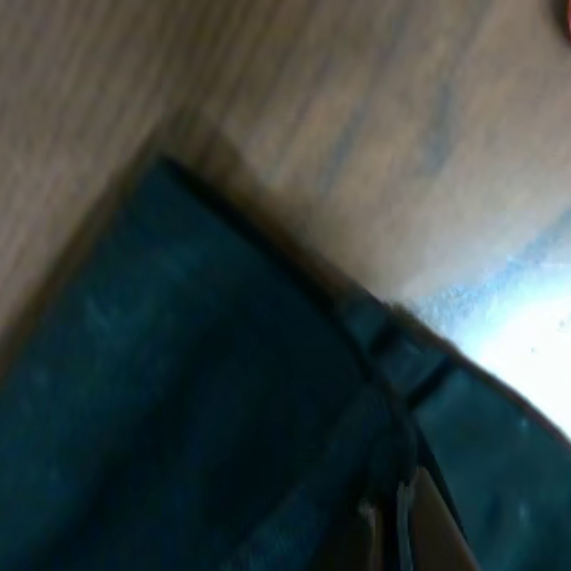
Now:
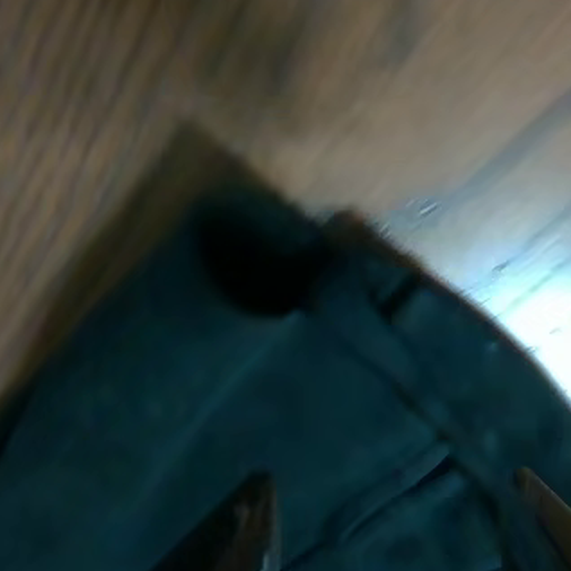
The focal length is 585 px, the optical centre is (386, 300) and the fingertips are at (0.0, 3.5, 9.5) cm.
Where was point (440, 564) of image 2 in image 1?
out of view
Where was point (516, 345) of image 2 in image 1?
[548, 422]
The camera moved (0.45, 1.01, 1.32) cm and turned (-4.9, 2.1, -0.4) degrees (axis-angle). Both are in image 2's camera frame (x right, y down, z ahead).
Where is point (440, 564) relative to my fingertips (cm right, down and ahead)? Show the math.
Same point in image 1: out of view, so can't triangulate
Depth ≈ 20.2 cm
Right of the camera = (x - centre x) * depth / focal length = (440 - 386) * 20.2 / 585 = 1.9 cm
Down from the camera = (y - centre y) * depth / focal length = (564 - 300) * 20.2 / 585 = 9.1 cm
From the fingertips = (right, down, depth) - fingertips = (1.9, 9.1, 20.2) - (0.0, 3.5, 9.5) = (1.9, 5.6, 10.7) cm
Would the fingertips close on that exact spot? no
